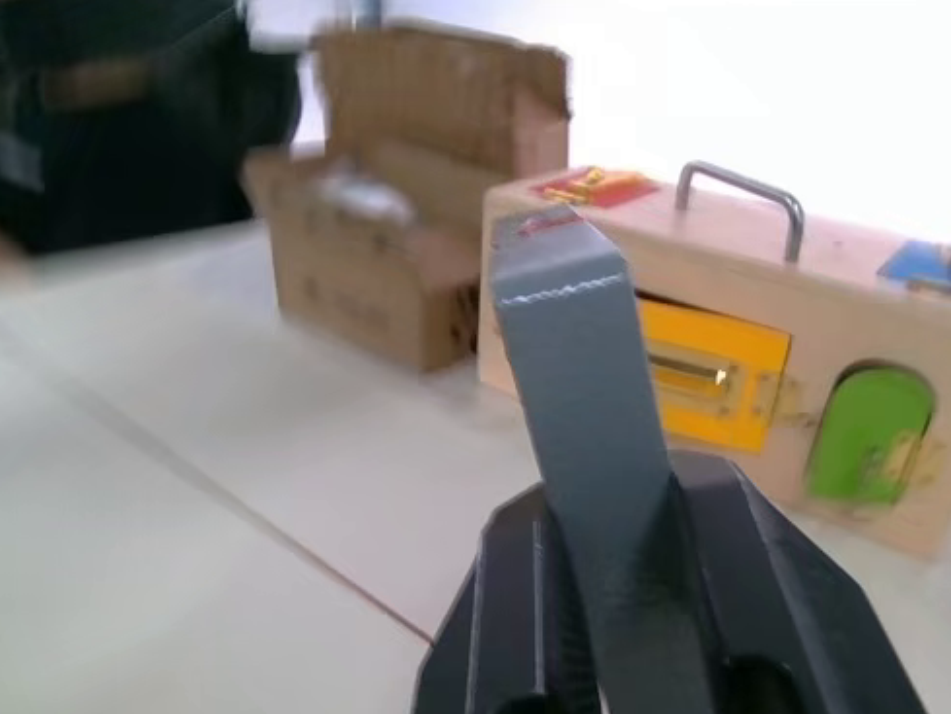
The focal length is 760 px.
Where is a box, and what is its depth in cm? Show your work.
Location: (446, 113)
Endpoints: (324, 328), (471, 34)
Apparent span = √((471 - 324)² + (328 - 34)²) = 329 px
Real span ≈ 23.5 cm
Depth = focal length · real span / apparent span = 760 · 23.5 / 329 = 54.3 cm
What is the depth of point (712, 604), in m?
0.068
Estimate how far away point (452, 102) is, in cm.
56.1
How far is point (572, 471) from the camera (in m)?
0.087
